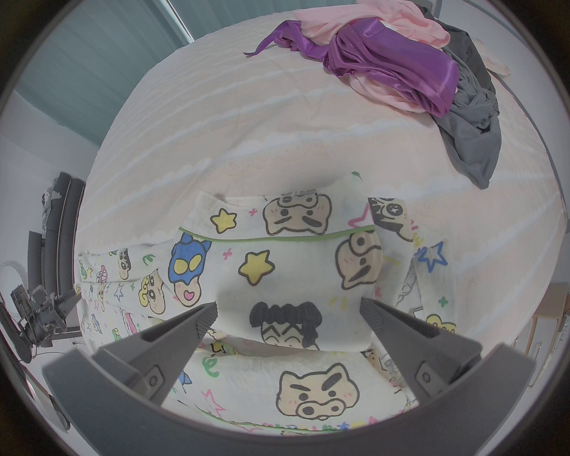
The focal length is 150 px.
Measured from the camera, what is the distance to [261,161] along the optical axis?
0.14 m

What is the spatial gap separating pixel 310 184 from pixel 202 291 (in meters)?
0.12

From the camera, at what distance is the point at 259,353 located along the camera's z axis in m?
0.10

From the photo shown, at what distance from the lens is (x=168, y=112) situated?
0.681 feet

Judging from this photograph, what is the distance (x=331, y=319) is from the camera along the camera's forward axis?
0.08 meters

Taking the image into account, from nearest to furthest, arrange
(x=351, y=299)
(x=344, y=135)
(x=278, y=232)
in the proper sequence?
1. (x=351, y=299)
2. (x=278, y=232)
3. (x=344, y=135)

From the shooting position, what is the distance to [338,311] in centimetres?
8.3

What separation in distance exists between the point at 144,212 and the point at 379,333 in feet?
0.89

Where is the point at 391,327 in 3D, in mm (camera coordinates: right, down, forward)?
(52, 48, 57)

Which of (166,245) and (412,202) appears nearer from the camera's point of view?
(412,202)

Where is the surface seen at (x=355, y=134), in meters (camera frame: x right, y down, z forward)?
(0.070, -0.092, 0.129)

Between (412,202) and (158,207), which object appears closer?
(412,202)

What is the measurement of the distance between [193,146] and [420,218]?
0.846 feet

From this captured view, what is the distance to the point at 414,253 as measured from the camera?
10.0 centimetres

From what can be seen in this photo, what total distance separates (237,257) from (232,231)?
2.4 centimetres

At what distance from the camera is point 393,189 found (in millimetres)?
113

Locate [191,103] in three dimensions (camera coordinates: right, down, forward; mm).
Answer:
(-162, -217, 195)

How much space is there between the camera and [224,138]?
0.16m

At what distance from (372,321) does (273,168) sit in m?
0.14

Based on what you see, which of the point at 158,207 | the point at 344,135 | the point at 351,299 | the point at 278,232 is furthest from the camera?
the point at 158,207

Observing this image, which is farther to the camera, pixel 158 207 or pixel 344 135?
pixel 158 207

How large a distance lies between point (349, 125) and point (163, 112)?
35.1cm

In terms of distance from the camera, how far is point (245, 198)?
135 millimetres
